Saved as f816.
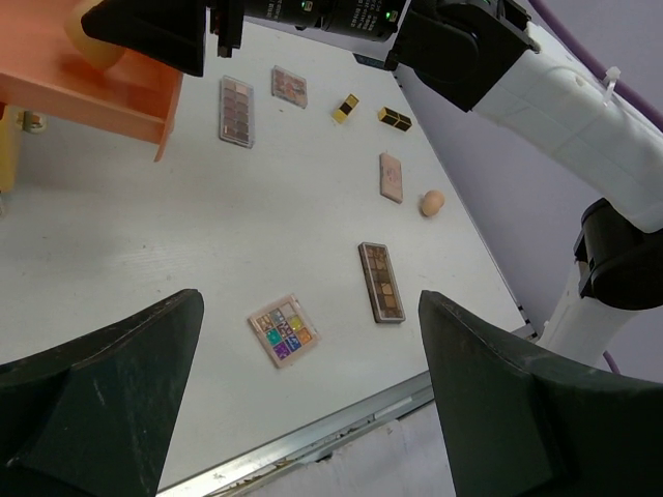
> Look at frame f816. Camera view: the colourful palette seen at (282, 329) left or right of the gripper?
left
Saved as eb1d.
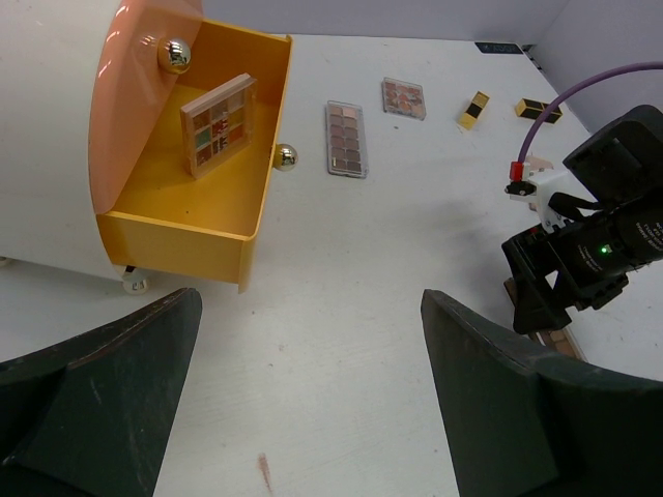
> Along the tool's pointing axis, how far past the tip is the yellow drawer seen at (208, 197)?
17.4 centimeters
